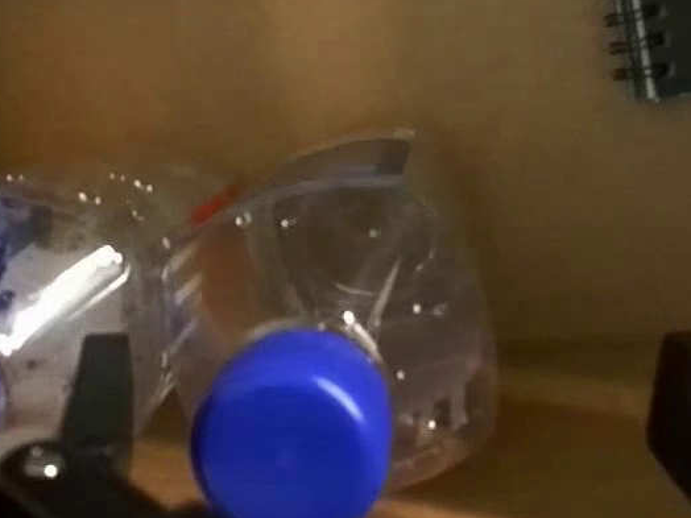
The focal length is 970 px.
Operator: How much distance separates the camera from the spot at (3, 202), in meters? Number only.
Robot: 0.195
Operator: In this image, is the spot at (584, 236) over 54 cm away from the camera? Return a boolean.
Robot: false
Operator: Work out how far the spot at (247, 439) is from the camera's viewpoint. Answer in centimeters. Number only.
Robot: 14.2
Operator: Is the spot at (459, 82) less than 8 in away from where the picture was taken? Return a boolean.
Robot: false
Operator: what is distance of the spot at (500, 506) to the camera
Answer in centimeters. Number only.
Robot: 21.8
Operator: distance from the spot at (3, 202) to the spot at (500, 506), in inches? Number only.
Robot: 5.0
